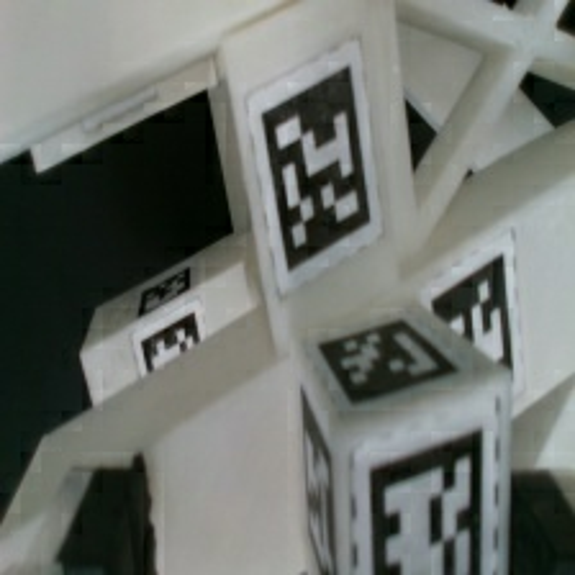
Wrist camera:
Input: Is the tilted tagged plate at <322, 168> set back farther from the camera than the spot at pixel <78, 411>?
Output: no
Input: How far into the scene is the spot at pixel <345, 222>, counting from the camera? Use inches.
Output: About 3.7 in.
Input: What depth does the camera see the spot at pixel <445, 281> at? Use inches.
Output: The depth is 3.9 in.
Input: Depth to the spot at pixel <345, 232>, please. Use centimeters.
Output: I'd say 9.5 cm.
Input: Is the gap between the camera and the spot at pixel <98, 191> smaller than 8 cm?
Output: no
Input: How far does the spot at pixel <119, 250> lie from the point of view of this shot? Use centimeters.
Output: I'd say 19.4 cm.
